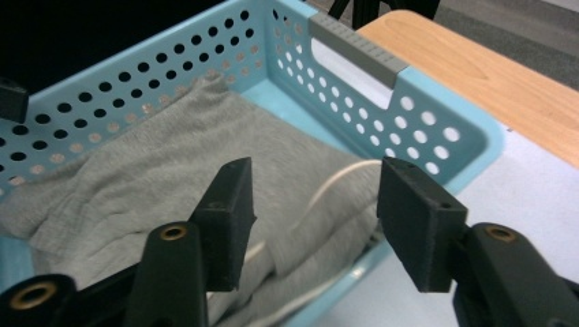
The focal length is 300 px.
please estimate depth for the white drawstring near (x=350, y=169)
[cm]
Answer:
14.0 cm.
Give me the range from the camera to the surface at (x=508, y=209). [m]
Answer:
0.197 m.
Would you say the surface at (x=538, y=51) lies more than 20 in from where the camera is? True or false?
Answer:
True.
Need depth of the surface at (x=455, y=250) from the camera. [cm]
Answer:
6.9 cm.
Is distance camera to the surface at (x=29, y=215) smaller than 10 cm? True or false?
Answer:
False.
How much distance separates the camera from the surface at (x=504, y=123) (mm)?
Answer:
258 mm.
